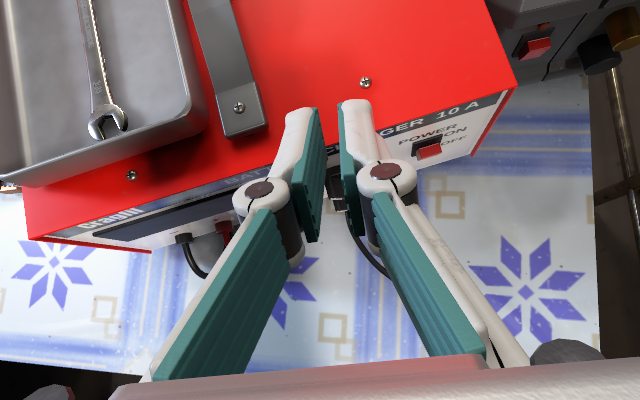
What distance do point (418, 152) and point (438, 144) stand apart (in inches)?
0.54

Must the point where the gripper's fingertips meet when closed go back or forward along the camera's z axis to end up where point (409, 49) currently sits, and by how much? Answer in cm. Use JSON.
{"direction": "forward", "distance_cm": 7.1}

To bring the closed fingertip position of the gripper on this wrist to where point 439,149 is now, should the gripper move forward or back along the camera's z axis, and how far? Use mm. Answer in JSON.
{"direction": "forward", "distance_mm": 116}

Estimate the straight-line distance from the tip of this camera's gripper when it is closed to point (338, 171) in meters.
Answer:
0.12

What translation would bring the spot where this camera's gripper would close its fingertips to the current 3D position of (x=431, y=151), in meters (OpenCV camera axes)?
(0.068, -0.012, 0.117)

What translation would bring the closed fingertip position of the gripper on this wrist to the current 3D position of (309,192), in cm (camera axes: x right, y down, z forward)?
(-0.8, 1.7, -3.2)

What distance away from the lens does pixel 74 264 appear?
0.41 m

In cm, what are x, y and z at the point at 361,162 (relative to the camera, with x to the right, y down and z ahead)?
(1.3, -1.1, 13.5)

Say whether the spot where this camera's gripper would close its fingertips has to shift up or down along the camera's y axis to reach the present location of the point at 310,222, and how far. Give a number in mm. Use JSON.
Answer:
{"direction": "down", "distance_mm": 27}

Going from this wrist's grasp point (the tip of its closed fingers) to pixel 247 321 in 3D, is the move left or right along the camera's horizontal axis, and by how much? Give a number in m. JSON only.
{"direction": "left", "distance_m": 0.022}

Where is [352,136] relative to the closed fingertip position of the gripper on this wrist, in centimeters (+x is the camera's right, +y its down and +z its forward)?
(0.6, -0.2, -2.4)

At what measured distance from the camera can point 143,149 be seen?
9.79 inches

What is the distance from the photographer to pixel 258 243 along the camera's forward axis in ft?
0.37

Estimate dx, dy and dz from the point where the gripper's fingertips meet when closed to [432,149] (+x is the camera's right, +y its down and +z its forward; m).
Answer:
(0.068, -0.013, 0.117)

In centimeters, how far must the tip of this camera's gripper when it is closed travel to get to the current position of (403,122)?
8.0

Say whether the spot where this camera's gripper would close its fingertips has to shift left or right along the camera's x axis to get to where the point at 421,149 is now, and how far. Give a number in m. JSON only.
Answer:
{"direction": "right", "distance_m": 0.061}

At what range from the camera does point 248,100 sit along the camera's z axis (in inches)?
9.60

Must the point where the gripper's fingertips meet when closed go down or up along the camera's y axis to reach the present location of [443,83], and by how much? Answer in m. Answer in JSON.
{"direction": "up", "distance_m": 0.042}
